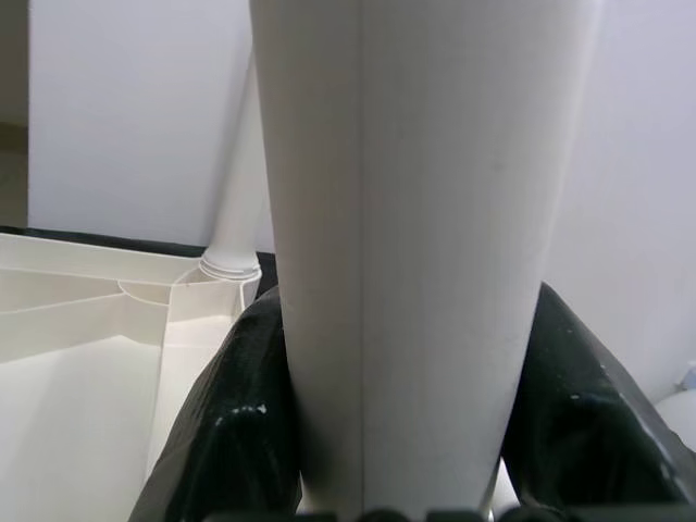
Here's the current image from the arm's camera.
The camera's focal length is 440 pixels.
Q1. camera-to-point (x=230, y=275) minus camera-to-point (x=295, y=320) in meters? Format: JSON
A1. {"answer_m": 0.346}

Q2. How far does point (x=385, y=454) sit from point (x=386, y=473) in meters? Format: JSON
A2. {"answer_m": 0.004}

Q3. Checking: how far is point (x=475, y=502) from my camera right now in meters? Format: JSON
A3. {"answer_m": 0.068}

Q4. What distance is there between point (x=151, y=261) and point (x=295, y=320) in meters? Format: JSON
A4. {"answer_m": 0.360}

